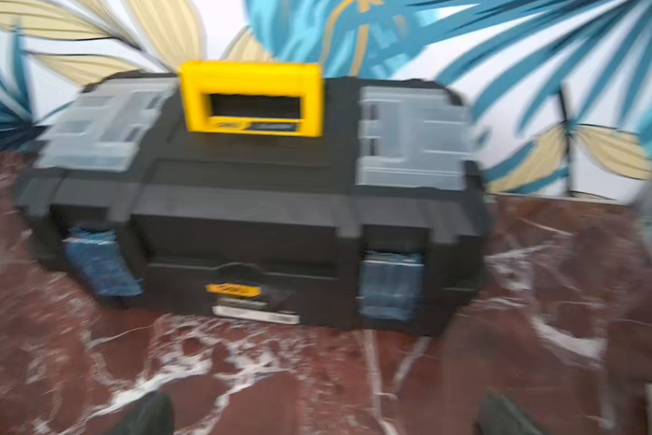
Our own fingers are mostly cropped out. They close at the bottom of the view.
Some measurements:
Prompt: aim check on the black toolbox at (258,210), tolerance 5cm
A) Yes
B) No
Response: B

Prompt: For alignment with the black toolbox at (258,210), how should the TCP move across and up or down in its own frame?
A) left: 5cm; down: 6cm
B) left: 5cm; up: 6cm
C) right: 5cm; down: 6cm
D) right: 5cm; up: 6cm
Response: A

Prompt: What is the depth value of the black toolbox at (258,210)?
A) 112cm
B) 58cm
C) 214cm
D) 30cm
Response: D

